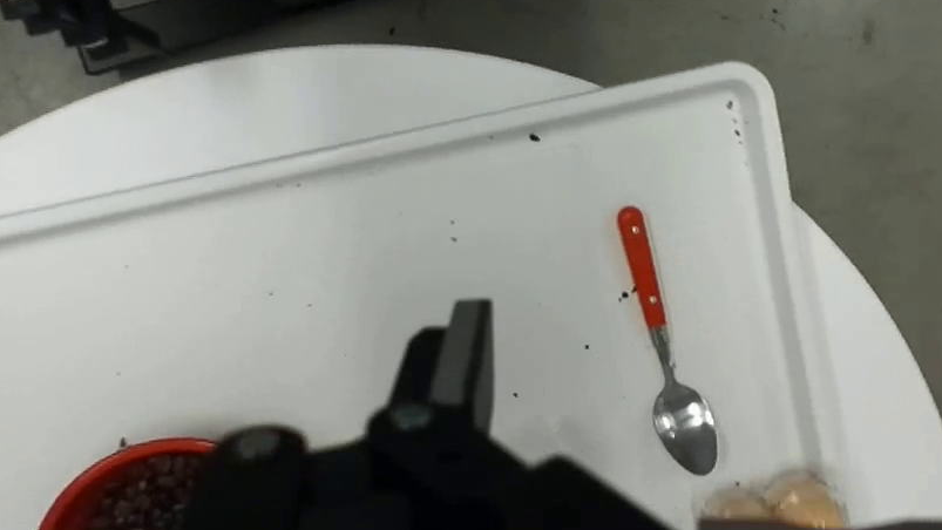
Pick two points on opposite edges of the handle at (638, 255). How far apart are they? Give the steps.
Real span ≈ 8.8 cm
Opposite edges: (627, 206), (655, 327)
Apparent span = √((655 - 627)² + (327 - 206)²) = 124 px
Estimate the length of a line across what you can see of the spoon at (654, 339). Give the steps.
Real span ≈ 16.6 cm
Opposite edges: (625, 254), (701, 473)
Apparent span = √((701 - 625)² + (473 - 254)²) = 232 px
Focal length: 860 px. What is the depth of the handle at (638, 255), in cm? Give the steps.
Depth = focal length × real span / apparent span = 860 × 8.8 / 124 = 61.0 cm
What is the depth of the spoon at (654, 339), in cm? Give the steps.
Depth = focal length × real span / apparent span = 860 × 16.6 / 232 = 61.5 cm
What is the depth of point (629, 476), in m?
0.615
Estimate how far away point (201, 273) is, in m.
0.551
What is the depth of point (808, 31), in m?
1.552
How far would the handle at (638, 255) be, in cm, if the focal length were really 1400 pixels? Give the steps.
Depth = focal length × real span / apparent span = 1400 × 8.8 / 124 = 99.4 cm
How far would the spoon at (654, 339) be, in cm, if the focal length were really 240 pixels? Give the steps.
Depth = focal length × real span / apparent span = 240 × 16.6 / 232 = 17.2 cm
